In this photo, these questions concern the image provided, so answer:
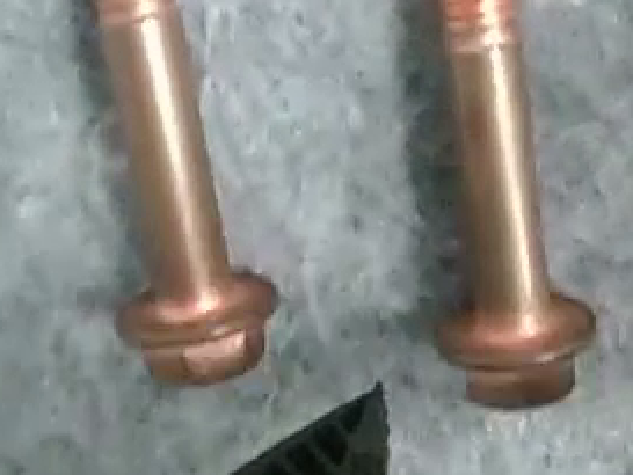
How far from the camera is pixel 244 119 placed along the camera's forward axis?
136mm

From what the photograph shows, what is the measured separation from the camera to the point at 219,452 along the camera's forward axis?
157 mm

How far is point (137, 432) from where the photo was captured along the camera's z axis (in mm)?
157

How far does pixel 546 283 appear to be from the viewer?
5.08 inches

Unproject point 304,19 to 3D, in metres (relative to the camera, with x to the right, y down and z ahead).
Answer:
(-0.001, -0.027, 0.130)

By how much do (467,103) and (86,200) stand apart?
0.174 ft

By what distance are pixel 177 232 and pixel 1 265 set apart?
3.1 centimetres

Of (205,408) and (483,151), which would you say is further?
(205,408)

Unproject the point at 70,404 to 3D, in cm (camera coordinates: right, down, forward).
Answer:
(-3.5, 2.4, 15.6)

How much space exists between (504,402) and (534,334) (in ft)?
0.036

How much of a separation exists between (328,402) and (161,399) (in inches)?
0.94

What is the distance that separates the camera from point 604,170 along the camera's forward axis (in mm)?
131

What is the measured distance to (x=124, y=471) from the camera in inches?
6.29

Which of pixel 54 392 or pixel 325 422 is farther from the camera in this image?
pixel 54 392

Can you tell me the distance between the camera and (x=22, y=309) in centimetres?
15.1

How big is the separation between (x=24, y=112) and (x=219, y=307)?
0.036 m

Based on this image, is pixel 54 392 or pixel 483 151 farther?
pixel 54 392

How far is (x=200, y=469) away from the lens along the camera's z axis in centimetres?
15.8

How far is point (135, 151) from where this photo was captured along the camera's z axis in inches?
5.11

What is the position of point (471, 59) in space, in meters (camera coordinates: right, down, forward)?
(0.018, -0.021, 0.120)
